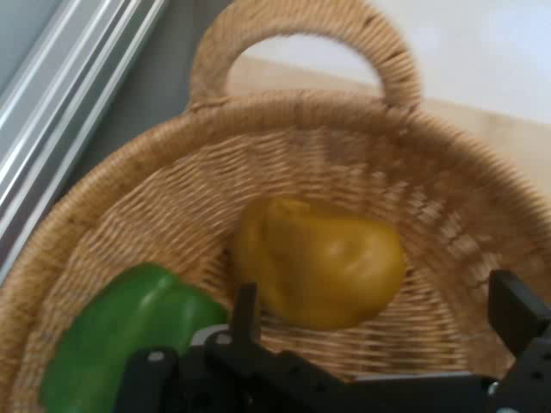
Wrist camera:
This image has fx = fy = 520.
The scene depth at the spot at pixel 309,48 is 33 cm.
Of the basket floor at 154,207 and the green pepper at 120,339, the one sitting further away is the basket floor.
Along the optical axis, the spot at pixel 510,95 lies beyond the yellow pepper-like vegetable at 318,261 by 7 cm.
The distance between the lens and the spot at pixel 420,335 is 26 cm.
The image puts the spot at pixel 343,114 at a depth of 24 cm.
